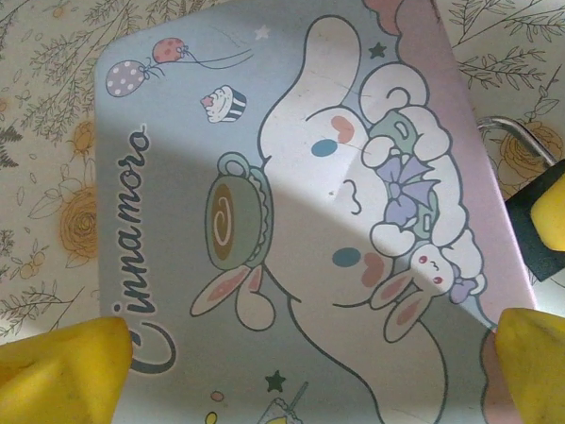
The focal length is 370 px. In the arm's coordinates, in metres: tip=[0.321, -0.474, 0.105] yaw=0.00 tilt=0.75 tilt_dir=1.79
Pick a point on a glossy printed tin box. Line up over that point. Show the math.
Glossy printed tin box: at (311, 262)
Going straight down, the gripper lands at: (327, 326)
Offset right in the picture ~ -0.004 m
Offset up in the picture ~ 0.020 m
Picture right, in the arm's axes = (cos(yaw), sin(yaw)) = (cos(0.00), sin(0.00)) = (1.000, 0.000)
Picture up, in the arm's axes = (-sin(yaw), cos(yaw)) = (0.000, 1.000)
Move = offset right * picture right + offset up * picture up = -0.004 * (1.000, 0.000) + 0.020 * (0.000, 1.000) = (-0.004, 0.020) m
New position = tip + move = (0.321, -0.474) + (-0.004, 0.020) = (0.317, -0.454) m
Distance to move = sqrt((-0.004)**2 + 0.020**2) = 0.02040 m
Already lined up (within 0.02 m)? 0.02040 >= 0.02, so no
